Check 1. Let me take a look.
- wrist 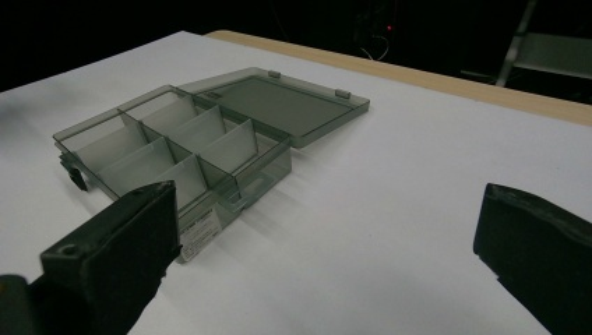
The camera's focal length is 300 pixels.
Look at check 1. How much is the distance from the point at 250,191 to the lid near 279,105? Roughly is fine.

18 centimeters or so.

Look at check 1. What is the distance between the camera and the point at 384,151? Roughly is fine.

Somewhere near 30 centimeters.

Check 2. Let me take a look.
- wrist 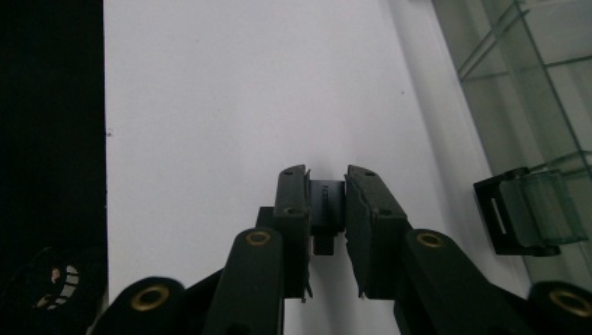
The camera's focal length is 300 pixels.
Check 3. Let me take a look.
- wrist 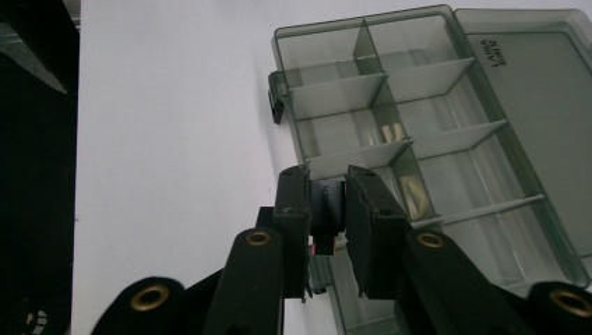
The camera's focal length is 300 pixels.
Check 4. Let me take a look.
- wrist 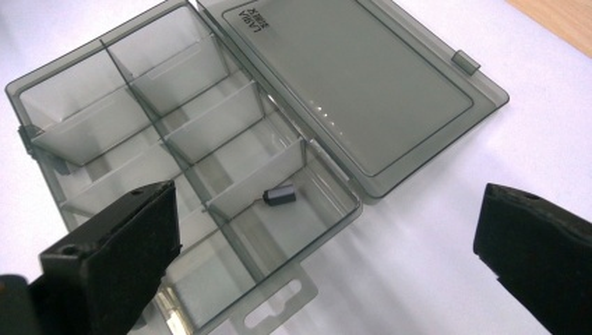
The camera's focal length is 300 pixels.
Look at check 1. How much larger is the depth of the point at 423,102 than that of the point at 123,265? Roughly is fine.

The point at 423,102 sits 30 centimeters further back.

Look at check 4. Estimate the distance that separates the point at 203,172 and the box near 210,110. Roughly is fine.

approx 5 centimeters

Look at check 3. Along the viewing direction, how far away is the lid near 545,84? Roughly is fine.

Roughly 24 centimeters.

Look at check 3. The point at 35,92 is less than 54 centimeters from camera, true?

Yes.

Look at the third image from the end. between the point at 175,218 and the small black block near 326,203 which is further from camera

The point at 175,218 is further.

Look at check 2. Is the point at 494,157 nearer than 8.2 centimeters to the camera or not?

No.

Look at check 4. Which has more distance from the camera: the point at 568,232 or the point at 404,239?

The point at 404,239, it's more distant.

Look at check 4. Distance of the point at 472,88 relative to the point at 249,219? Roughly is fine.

~18 centimeters

